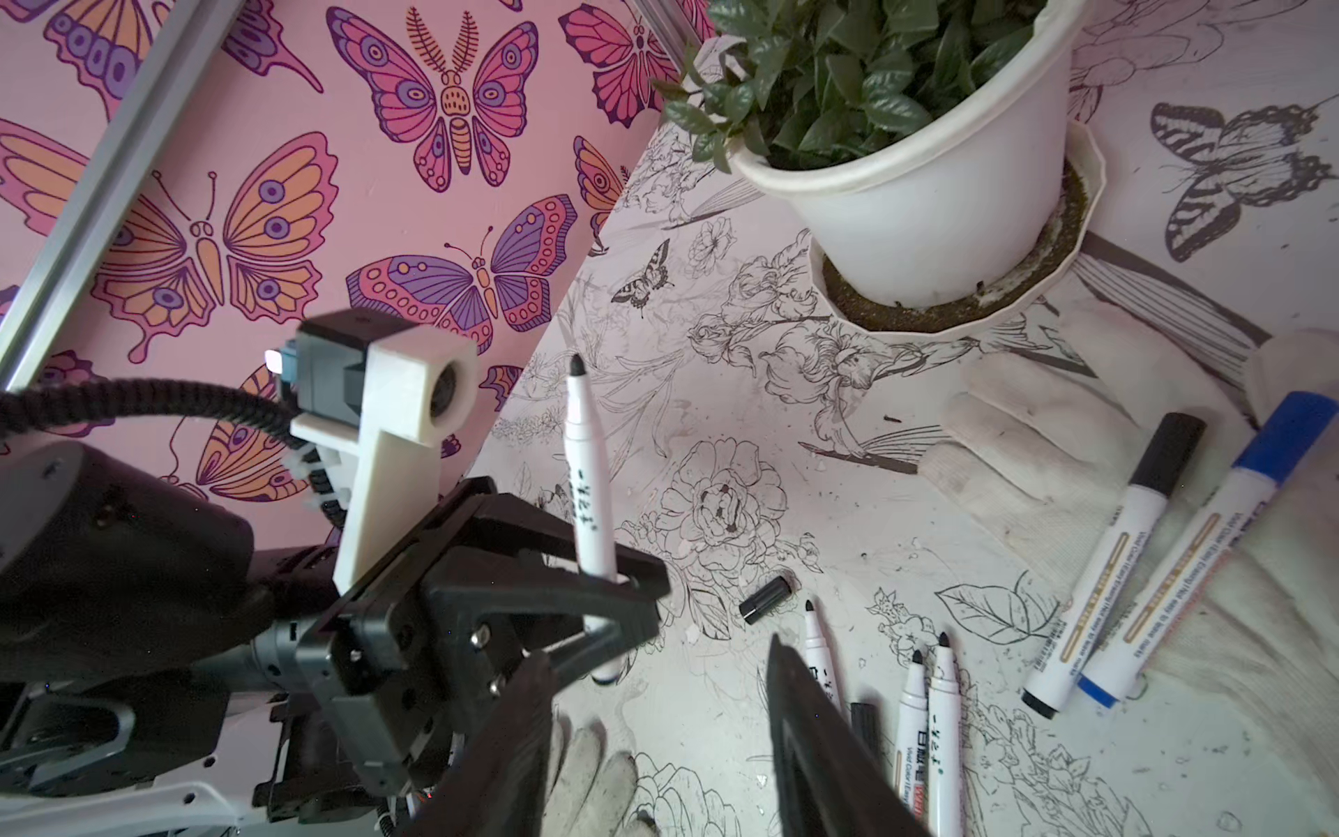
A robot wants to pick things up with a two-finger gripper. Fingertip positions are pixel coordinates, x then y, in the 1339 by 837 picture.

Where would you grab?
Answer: [[755, 575], [784, 627]]

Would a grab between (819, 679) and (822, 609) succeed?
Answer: No

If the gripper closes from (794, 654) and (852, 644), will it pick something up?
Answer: Yes

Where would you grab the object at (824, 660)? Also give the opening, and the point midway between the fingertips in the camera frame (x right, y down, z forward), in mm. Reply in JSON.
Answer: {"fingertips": [[796, 647], [845, 635]], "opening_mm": 31, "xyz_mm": [97, 128, 280]}

